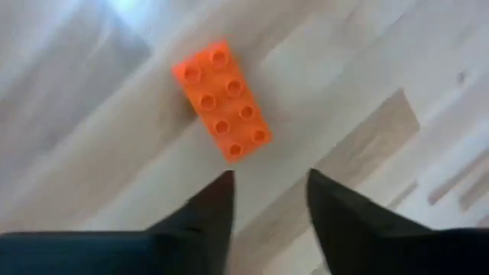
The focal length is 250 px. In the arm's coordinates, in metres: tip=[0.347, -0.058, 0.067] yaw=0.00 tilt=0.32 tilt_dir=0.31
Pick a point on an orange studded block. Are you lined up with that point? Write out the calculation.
Orange studded block: at (208, 73)
Where the gripper would land: (245, 157)
Gap right in the image ~ -0.019 m
Gap up in the image ~ 0.047 m
Image right, in the arm's axes = (cos(yaw), sin(yaw)) = (cos(0.00), sin(0.00)) = (1.000, 0.000)
Image up, in the arm's axes = (-sin(yaw), cos(yaw)) = (0.000, 1.000)
Move = gap right * image right + gap up * image up = -0.019 * (1.000, 0.000) + 0.047 * (0.000, 1.000) = (-0.019, 0.047) m
Target = tip + move = (0.347, -0.058) + (-0.019, 0.047) = (0.328, -0.011) m
Distance to move = sqrt((-0.019)**2 + 0.047**2) = 0.051 m
Lined up (within 0.02 m)? 0.051 >= 0.02, so no
